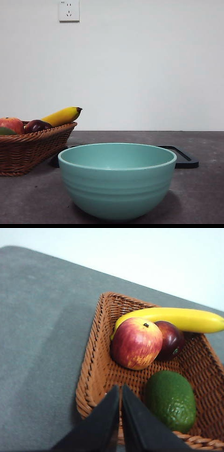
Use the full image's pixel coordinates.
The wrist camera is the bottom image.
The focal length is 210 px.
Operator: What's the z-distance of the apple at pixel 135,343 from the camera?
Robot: 11.0in
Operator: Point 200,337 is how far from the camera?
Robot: 14.3in
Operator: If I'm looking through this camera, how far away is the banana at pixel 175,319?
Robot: 14.4in
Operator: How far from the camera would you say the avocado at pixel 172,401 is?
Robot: 8.5in
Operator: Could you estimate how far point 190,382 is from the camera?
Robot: 12.9in
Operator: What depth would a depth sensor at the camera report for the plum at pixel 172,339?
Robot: 13.1in
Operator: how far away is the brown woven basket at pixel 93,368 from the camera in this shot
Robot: 8.5in
